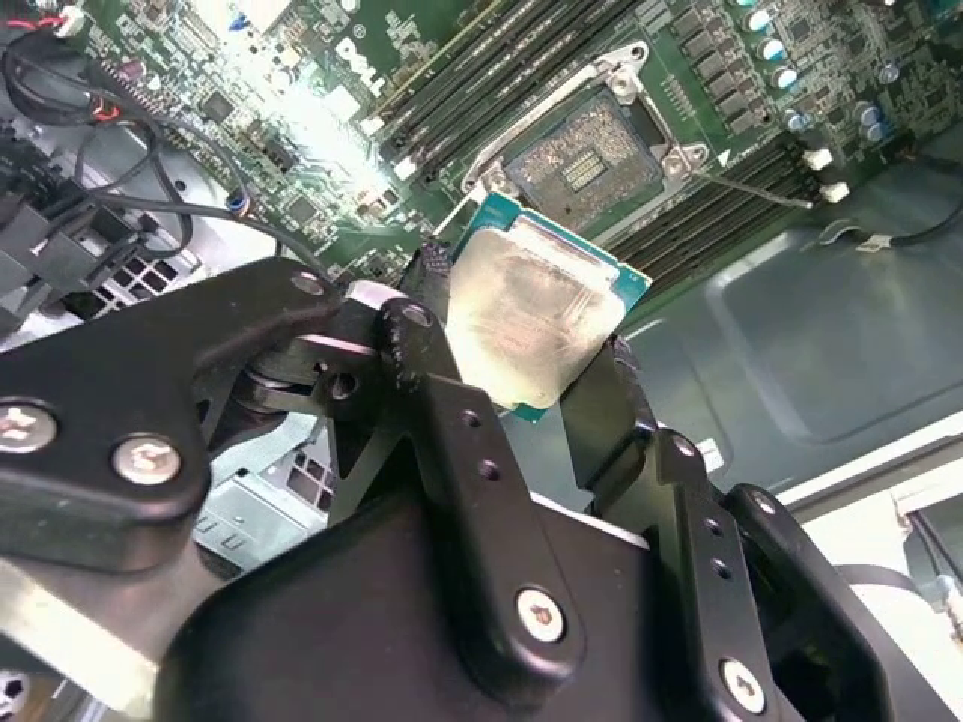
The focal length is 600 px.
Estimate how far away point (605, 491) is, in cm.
12.3
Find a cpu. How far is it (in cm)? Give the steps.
Position in the image: (534, 324)
Endpoints: (452, 268), (595, 354)
Apparent size = √((595 − 452)² + (354 − 268)²) = 167 px
Actual size ≈ 4.2 cm
Depth = focal length × actual size ÷ apparent size = 600 × 4.2 ÷ 167 = 15.1 cm
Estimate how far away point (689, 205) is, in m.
0.295
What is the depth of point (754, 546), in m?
0.104
